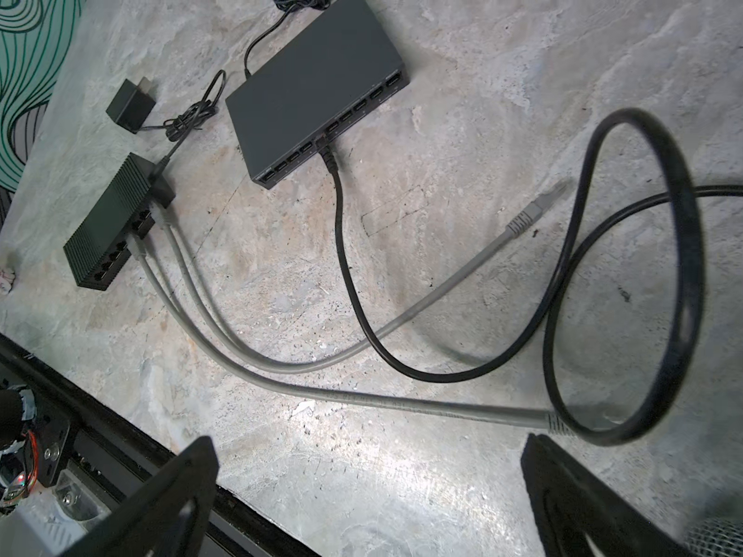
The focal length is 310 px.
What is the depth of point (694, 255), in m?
0.08
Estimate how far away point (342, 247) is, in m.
0.25
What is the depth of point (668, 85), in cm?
19.8
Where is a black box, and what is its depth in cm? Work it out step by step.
Pixel: (336, 72)
Edge pixels: (239, 142), (384, 32)
Size in pixels = √((384 − 239)² + (142 − 32)²) = 182 px
Actual size ≈ 15.6 cm
Depth = focal length × actual size ÷ size in pixels = 310 × 15.6 ÷ 182 = 26.6 cm
